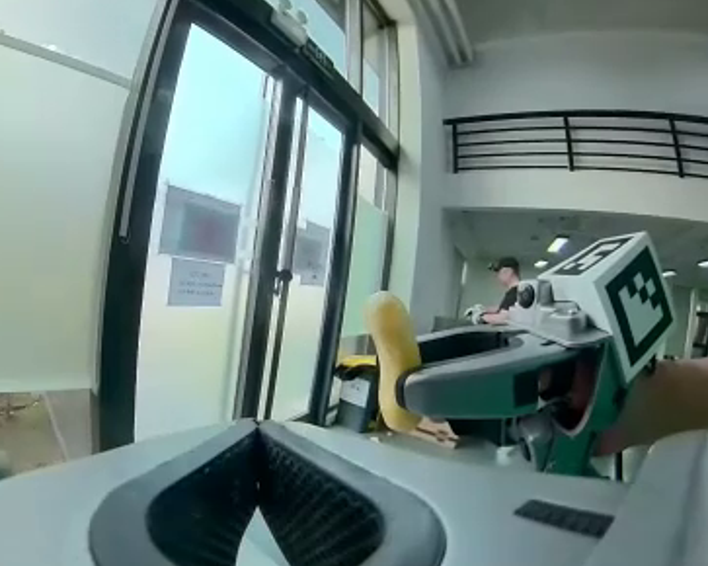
Q1. Tell me the distance from the viewpoint to the spot at pixel x=463, y=252.
A1. 5.33 metres

Q2. Tell me the distance from the viewpoint to the spot at pixel x=416, y=299.
A2. 3.12 metres

Q3. Tell me the distance from the viewpoint to the spot at pixel x=205, y=82.
A3. 1.09 metres

